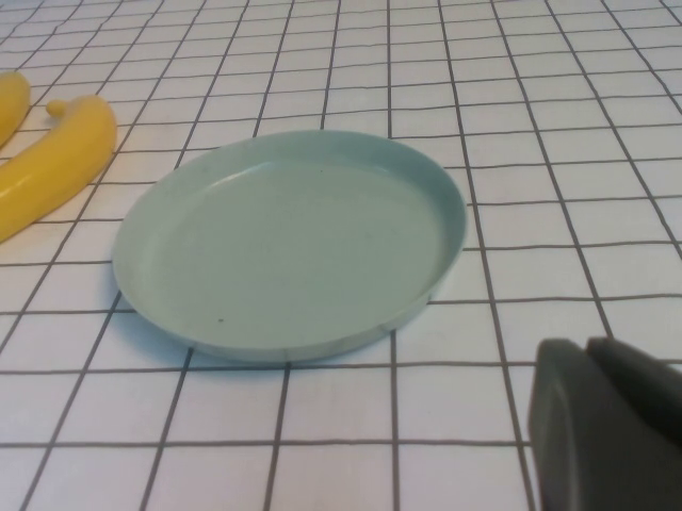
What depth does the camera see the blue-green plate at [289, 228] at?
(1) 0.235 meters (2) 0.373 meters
2
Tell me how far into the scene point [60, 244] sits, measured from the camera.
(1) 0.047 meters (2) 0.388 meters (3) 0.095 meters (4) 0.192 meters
2
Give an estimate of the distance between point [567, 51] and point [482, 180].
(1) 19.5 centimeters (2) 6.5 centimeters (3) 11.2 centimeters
1
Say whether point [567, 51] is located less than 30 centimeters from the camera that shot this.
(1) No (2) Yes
1
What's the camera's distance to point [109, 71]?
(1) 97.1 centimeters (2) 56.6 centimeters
2
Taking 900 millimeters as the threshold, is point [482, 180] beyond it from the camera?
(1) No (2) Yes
1
